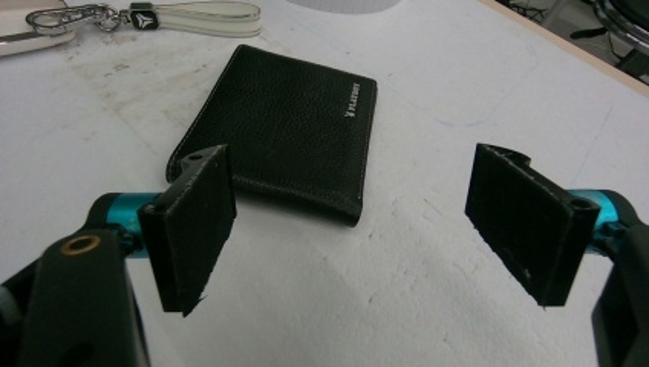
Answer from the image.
camera-to-wallet at column 286, row 127 distance: 185 millimeters
farther from lens, the surface at column 515, row 251 or the surface at column 605, row 104: the surface at column 605, row 104
closer one (the surface at column 265, row 334, the surface at column 319, row 170): the surface at column 265, row 334
the surface at column 484, row 23 to the surface at column 634, row 175 dist: 188 millimeters
